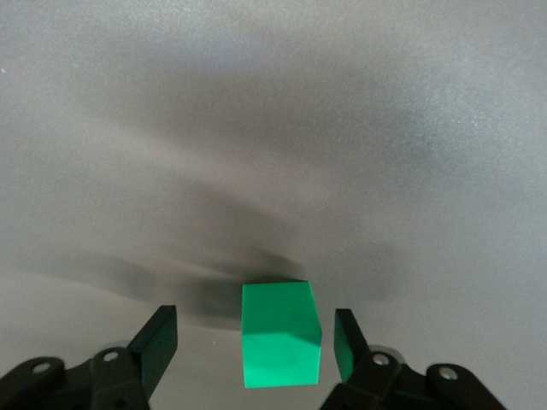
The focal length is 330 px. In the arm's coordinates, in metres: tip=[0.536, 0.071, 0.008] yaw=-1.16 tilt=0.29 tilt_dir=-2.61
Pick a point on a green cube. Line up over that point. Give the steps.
Green cube: pixel (279, 319)
Where the gripper would land: (255, 333)
Error right in the image ~ 0.011 m
Error up in the image ~ 0.023 m
Image right, in the arm's axes = (cos(yaw), sin(yaw)) = (cos(-1.16), sin(-1.16)) = (0.399, -0.917)
Image up, in the arm's axes = (-sin(yaw), cos(yaw)) = (0.917, 0.399)
Move = error right * image right + error up * image up = 0.011 * (0.399, -0.917) + 0.023 * (0.917, 0.399) = (0.025, -0.001) m
Target = tip + move = (0.536, 0.071) + (0.025, -0.001) = (0.561, 0.070) m
Distance to move = sqrt(0.025**2 + (-0.001)**2) = 0.025 m
Already lined up (within 0.02 m)? 0.025 >= 0.02, so no
